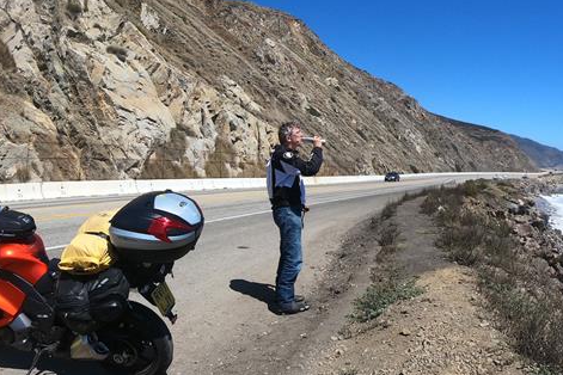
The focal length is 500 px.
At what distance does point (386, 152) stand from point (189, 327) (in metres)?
64.4

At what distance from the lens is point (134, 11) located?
35.8 metres

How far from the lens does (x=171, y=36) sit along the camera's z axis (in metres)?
38.0

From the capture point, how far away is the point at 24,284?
400 cm

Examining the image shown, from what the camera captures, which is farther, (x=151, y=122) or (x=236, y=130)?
(x=236, y=130)

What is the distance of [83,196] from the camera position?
2090 centimetres

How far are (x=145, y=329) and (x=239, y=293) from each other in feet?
10.1

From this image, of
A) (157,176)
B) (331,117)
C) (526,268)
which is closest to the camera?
(526,268)

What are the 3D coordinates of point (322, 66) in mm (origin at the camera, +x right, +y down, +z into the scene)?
(5819, -17320, 73223)

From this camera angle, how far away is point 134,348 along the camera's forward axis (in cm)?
406

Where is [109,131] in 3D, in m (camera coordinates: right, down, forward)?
(-9.13, -2.92, 26.75)

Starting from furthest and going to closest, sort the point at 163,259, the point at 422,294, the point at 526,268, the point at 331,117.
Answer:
the point at 331,117, the point at 526,268, the point at 422,294, the point at 163,259

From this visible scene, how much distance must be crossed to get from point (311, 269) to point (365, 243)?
2550mm

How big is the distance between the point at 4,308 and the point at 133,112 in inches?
1005

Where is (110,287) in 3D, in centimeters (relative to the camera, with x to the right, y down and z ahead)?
(-130, 76, 379)

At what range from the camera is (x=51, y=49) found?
84.2ft

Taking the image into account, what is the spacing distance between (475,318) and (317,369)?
5.62ft

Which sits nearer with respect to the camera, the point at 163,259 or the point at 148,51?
the point at 163,259

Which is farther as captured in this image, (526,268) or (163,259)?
(526,268)

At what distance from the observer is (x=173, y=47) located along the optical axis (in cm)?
3735

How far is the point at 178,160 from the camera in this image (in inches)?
1191

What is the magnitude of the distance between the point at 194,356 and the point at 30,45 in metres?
24.6

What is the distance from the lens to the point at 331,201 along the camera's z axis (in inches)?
955
